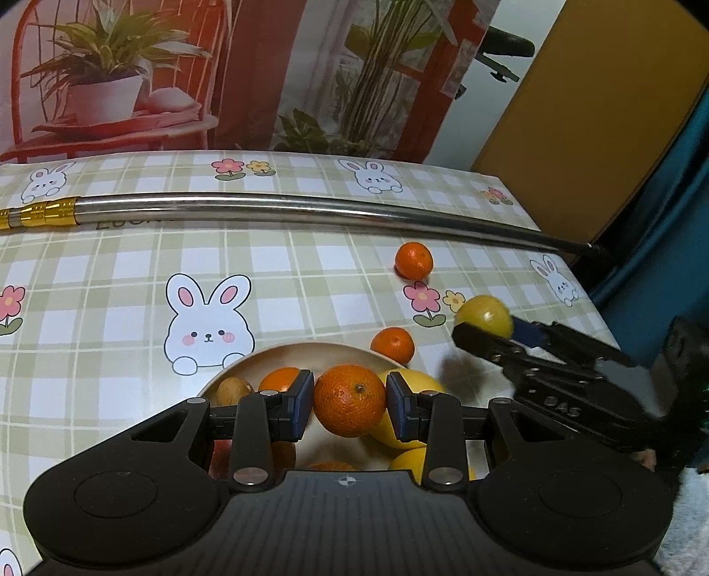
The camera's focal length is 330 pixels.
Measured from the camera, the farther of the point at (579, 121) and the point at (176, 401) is the point at (579, 121).
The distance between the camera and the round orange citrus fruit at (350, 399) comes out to 12.9 cm.
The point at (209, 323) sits 22.2 cm from the camera.
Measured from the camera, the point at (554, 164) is 47.5 cm away.
